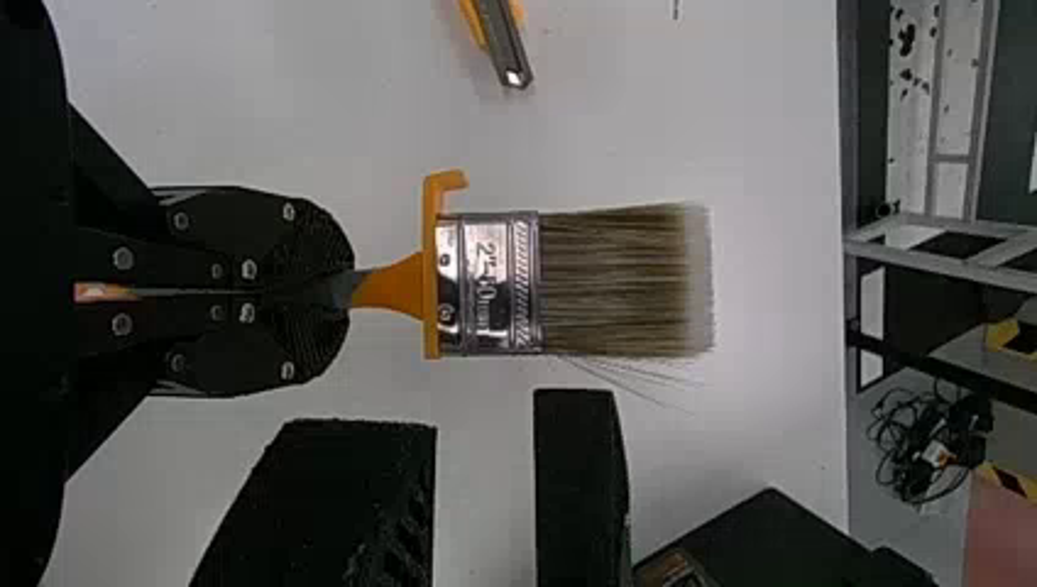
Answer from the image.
* **the heavier metal ferrule at (487, 243) - width:** 3 cm
* **the heavier metal ferrule at (487, 243) max extent:** 5 cm
* **distance the heavier metal ferrule at (487, 243) to the brush at (578, 284):** 3 cm
